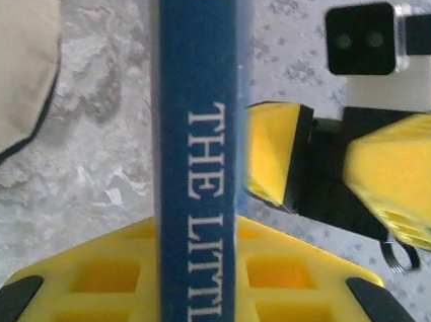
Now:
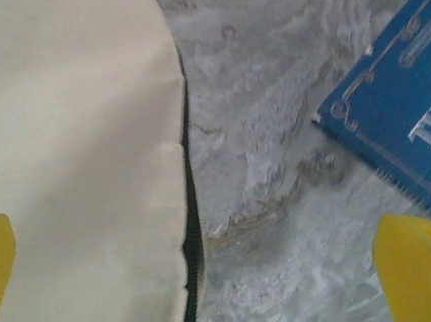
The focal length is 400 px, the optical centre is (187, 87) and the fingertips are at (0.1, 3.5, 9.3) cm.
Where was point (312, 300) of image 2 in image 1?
[74, 186]
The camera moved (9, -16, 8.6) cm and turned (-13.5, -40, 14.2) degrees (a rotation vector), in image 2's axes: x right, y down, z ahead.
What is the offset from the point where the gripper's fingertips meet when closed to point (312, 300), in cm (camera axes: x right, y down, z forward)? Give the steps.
Same point in image 1: (74, 186)
Lens distortion: small
Without the rotation = (74, 186) rotated by (13.5, 40, -14.2) degrees = (382, 79)
Parallax in y = 79 − 300 = -221 px
Pixels from centre = 79 − 87 = -8 px
Depth = (focal length × move down − pixels from centre × move ahead) / parallax = (400 × (-16) − (-8) × 8.6) / (-221) = (-6400 − (-68.8)) / (-221) = -6331.2 / (-221) = 28.6 cm
Right of the camera ≈ 9.1 cm
Down from the camera ≈ 15.4 cm
Offset = (right, down, depth) − fingertips = (9.1, 15.4, 28.6) − (0.1, 3.5, 9.3) = (9.0, 11.9, 19.3) cm
If I closed now, would that point be between the fingertips? no
